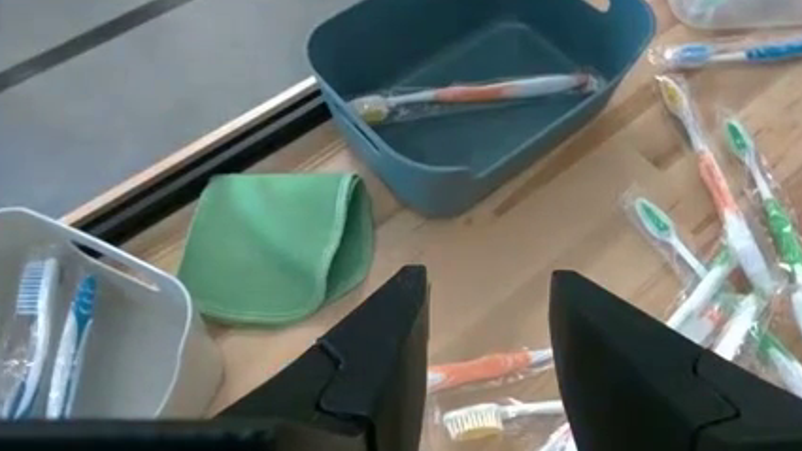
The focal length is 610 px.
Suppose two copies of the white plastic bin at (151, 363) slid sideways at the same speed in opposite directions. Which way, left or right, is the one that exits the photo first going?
left
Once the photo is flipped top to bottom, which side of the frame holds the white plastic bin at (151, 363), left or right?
left
